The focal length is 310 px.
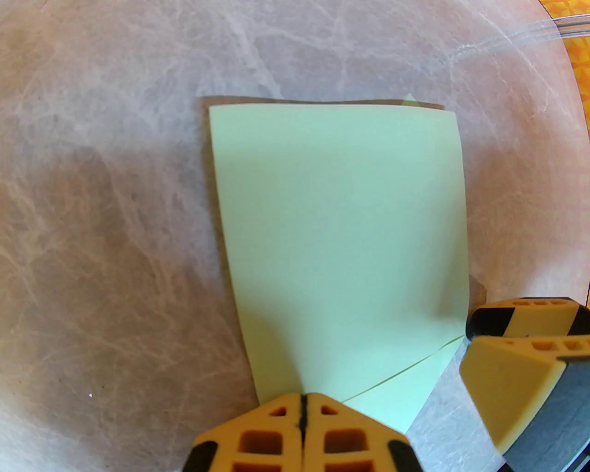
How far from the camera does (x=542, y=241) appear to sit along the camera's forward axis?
0.554ft

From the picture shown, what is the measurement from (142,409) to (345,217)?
83mm

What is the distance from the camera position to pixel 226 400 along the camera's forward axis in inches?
3.24

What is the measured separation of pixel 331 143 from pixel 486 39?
149 mm

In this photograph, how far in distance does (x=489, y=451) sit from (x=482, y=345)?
228 mm

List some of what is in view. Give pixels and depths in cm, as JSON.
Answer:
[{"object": "sheet", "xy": [341, 230], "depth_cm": 9.2}]

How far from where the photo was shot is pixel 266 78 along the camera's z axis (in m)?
0.08

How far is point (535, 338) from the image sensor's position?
0.272 ft

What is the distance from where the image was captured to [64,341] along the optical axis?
0.06 m

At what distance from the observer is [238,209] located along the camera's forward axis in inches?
3.07

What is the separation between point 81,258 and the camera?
0.203 feet

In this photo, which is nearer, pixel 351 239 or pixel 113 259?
pixel 113 259

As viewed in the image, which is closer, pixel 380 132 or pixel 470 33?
pixel 380 132

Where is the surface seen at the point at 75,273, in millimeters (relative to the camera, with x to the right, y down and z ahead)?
(-53, 6, 61)

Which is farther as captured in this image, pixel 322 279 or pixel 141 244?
pixel 322 279

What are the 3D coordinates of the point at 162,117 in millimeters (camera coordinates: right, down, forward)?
(-32, -32, 66)

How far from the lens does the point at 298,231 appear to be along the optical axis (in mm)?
86
